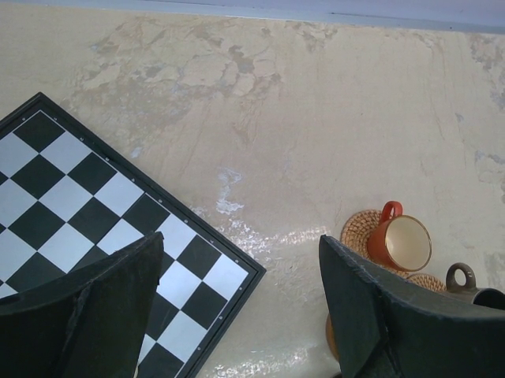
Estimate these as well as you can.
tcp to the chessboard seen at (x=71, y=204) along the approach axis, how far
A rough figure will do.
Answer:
12 centimeters
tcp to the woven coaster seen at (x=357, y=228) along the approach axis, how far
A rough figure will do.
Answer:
15 centimeters
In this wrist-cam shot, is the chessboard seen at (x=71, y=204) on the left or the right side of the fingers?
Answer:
Left
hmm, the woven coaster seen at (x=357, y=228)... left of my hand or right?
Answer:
Right
